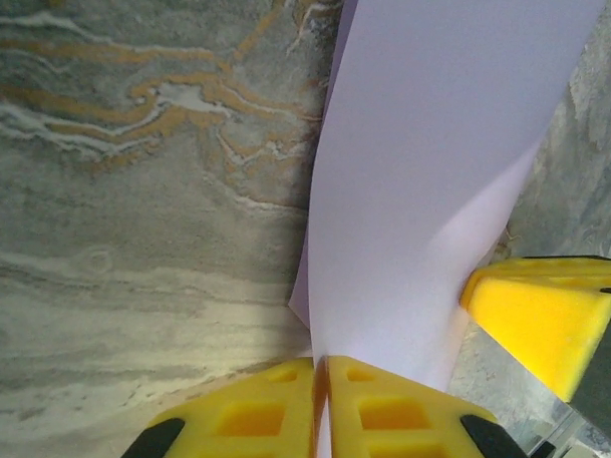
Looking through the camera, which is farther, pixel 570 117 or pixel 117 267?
pixel 570 117

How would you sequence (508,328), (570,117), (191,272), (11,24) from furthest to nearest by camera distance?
1. (570,117)
2. (508,328)
3. (191,272)
4. (11,24)

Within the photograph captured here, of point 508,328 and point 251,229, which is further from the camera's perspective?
point 508,328

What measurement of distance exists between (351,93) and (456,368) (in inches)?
5.43

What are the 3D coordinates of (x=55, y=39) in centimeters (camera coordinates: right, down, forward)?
(-3.0, -2.2, 4.7)

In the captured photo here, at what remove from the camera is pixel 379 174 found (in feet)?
0.289

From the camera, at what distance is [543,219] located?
0.562 ft

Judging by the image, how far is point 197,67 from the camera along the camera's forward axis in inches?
2.28

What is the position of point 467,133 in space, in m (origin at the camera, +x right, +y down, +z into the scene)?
(0.043, -0.026, 0.105)

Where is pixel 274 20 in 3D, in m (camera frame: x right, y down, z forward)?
(-0.005, -0.033, 0.063)

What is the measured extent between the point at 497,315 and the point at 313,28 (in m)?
0.108

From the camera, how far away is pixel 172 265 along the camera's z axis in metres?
0.067

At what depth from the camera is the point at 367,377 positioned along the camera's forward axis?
0.078 m

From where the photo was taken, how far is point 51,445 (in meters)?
0.064

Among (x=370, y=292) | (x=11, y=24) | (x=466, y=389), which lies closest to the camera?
(x=11, y=24)

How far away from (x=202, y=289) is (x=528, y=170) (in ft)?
0.418

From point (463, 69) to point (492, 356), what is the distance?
15.1 centimetres

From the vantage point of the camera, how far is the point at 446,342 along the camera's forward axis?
5.75 inches

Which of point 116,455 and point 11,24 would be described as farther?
point 116,455

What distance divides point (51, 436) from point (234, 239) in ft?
0.142

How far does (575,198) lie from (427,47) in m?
0.153

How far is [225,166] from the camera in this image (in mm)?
66

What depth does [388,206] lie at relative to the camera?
94 mm
